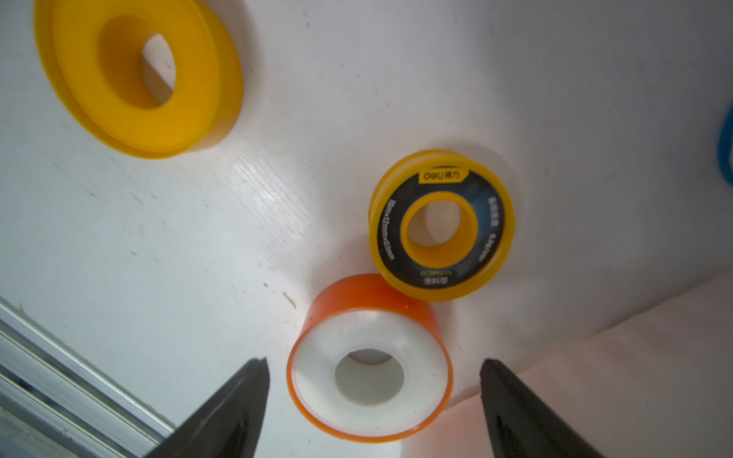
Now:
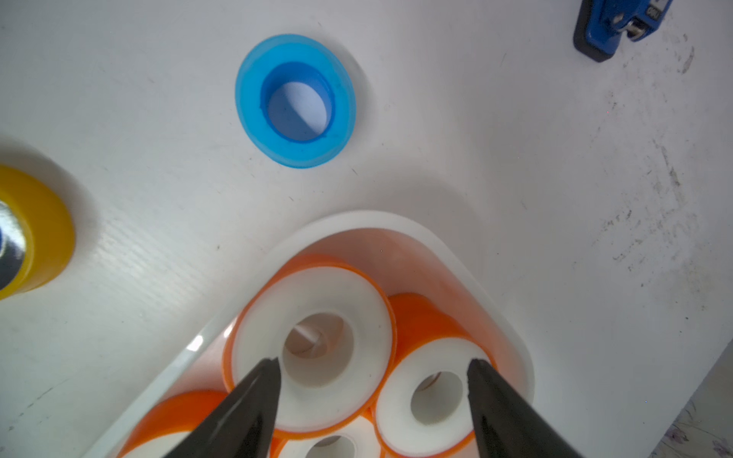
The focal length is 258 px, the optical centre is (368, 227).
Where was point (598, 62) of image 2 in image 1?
out of view
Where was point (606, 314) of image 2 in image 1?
out of view
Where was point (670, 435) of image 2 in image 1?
out of view
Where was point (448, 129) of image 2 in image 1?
out of view
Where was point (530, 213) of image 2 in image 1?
out of view
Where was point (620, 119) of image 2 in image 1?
out of view
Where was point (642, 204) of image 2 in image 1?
out of view
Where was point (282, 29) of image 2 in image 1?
out of view
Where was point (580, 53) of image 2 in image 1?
out of view
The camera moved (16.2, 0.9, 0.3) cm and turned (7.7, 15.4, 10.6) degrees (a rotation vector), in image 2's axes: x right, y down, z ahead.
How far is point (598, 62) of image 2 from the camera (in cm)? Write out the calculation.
Match in image 1: out of view, so can't triangulate
Depth by eye ~ 19.5 cm
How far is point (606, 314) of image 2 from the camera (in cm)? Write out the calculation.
Match in image 1: out of view, so can't triangulate
Depth by eye ~ 25.2 cm
